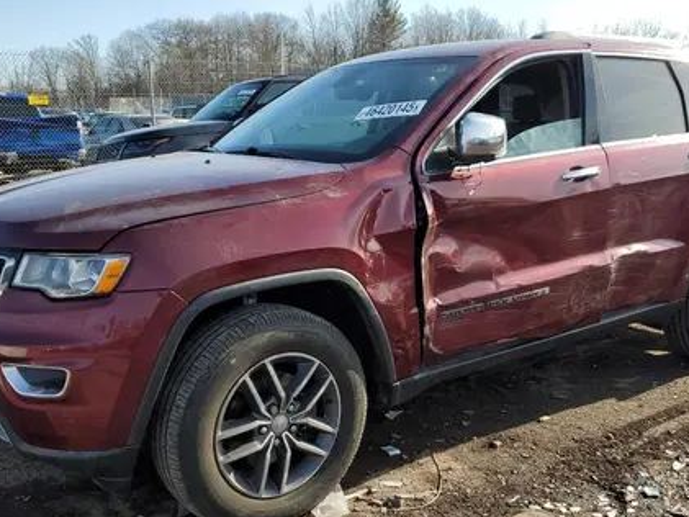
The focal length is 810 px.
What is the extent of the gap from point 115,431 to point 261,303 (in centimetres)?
72

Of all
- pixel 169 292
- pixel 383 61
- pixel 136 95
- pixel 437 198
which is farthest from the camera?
pixel 136 95

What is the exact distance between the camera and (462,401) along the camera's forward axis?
4.46m

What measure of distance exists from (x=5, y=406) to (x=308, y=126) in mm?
1942

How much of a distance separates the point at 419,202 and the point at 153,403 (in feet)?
4.36

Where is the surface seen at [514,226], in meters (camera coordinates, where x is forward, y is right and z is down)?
(3.64, 0.77, -0.14)

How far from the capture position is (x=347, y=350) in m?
3.20

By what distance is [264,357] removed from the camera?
9.70ft

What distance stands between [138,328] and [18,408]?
511mm

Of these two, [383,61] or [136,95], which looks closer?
[383,61]

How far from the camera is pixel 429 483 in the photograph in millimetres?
3543

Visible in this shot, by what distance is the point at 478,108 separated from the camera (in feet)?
12.2

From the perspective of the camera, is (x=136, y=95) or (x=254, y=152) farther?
(x=136, y=95)

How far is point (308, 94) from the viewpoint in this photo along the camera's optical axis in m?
4.44

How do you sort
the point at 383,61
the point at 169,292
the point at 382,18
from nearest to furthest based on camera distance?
the point at 169,292
the point at 383,61
the point at 382,18

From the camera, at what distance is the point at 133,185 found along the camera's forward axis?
10.3 ft

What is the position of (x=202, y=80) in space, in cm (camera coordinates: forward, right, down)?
(1683, -292, -364)

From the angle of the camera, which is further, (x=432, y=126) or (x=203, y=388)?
(x=432, y=126)

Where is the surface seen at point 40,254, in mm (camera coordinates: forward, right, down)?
(2773, -1034, -13)

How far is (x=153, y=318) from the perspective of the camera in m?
2.74

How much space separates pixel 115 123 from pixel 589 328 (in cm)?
1598

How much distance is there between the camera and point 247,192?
3014 millimetres

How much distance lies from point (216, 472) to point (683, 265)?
2.93 meters
